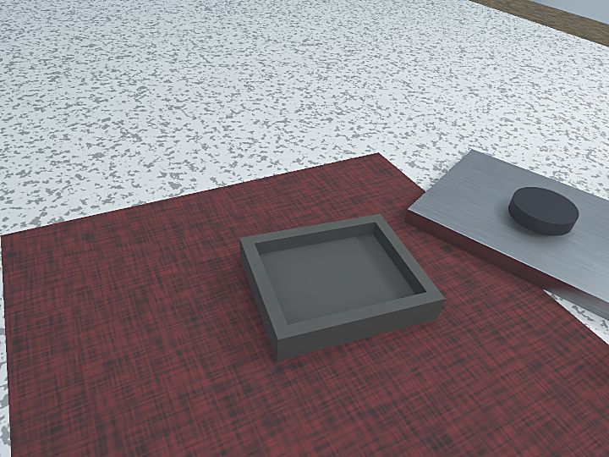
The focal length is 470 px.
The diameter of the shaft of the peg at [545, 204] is 2 inches.
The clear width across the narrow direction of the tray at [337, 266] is 3 inches.
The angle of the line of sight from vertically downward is 51 degrees.
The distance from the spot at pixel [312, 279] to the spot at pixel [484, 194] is 7 inches.
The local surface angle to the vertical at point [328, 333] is 0 degrees.
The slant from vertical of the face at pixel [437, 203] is 90 degrees.
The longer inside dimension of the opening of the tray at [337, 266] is 4 inches.
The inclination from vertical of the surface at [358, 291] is 90 degrees.
